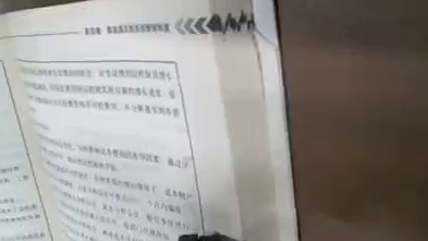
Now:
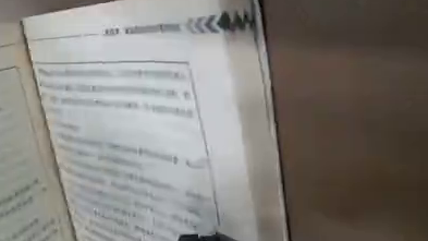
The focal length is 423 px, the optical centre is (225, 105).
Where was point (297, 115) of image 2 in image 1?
[303, 110]
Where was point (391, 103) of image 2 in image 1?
[399, 100]
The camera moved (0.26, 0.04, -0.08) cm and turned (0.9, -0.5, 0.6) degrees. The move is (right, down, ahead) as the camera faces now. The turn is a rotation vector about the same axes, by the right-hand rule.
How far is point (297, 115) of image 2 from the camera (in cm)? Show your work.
In image 1: (303, 110)
Lens distortion: small
With the camera's turn undone = (303, 110) rotated by (-0.9, 0.5, -0.6) degrees = (307, 116)
Disparity in x = 307 − 297 = 10 px
Pixels from centre = 307 − 225 = 82 px
Depth = (focal length × move right − pixels from centre × move ahead) ÷ disparity = (423 × 0.26 − 82 × (-0.08)) ÷ 10 = (109.98 − (-6.56)) ÷ 10 = 116.54 ÷ 10 = 11.7 cm
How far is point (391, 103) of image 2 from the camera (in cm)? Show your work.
In image 1: (399, 100)
Lens distortion: small
With the camera's turn undone = (399, 100) rotated by (-0.9, 0.5, -0.6) degrees = (403, 105)
Disparity in x = 403 − 391 = 12 px
Pixels from centre = 403 − 225 = 178 px
Depth = (focal length × move right − pixels from centre × move ahead) ÷ disparity = (423 × 0.26 − 178 × (-0.08)) ÷ 12 = (109.98 − (-14.24)) ÷ 12 = 124.22 ÷ 12 = 10.4 cm
